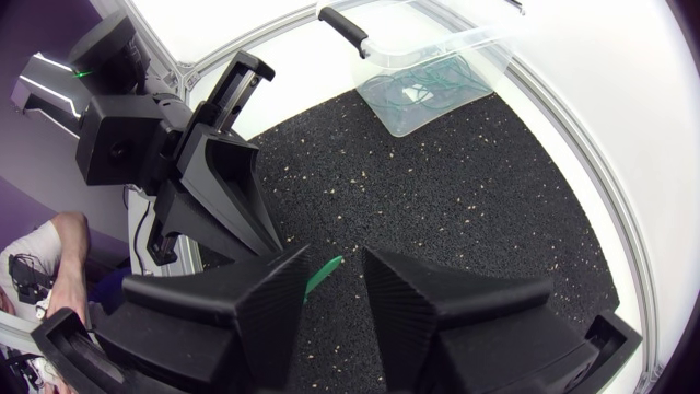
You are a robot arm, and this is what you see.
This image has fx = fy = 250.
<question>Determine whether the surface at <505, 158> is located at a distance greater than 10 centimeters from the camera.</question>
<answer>Yep.</answer>
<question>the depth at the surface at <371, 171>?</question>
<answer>35.3 centimeters.</answer>
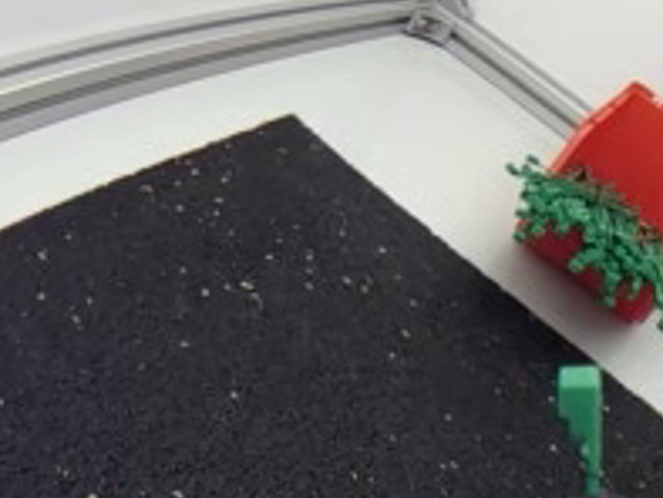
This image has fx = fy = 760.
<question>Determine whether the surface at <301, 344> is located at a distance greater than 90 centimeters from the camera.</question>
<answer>Nope.</answer>
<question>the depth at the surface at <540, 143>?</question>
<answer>81.1 centimeters.</answer>
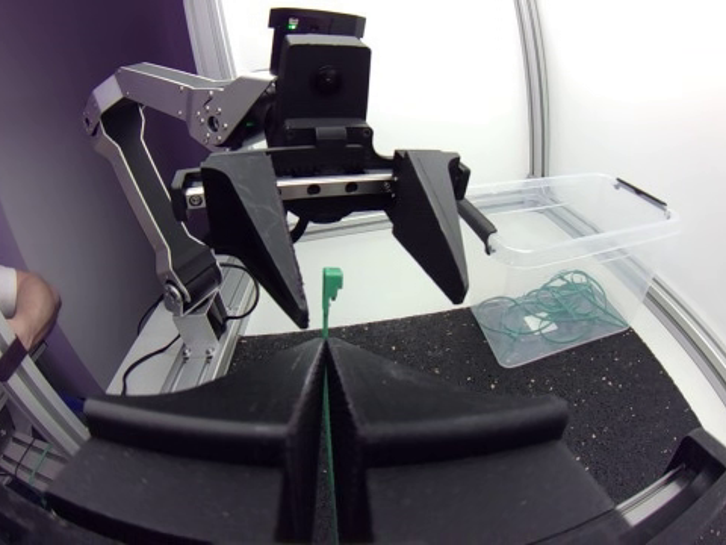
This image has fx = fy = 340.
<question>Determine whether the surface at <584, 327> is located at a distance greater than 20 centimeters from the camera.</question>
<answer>Yep.</answer>
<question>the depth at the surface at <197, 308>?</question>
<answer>44.2 centimeters.</answer>
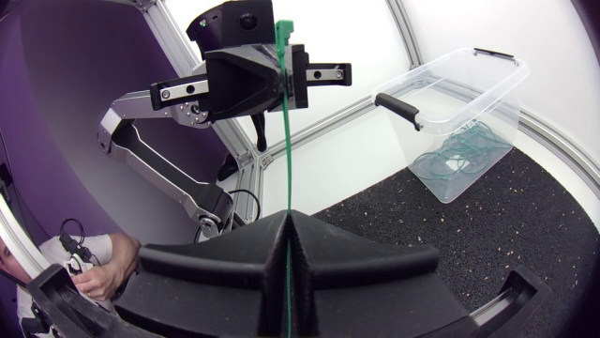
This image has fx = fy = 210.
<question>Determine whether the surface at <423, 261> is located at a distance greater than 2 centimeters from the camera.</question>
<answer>Yep.</answer>
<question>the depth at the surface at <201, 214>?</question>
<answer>35.6 centimeters.</answer>
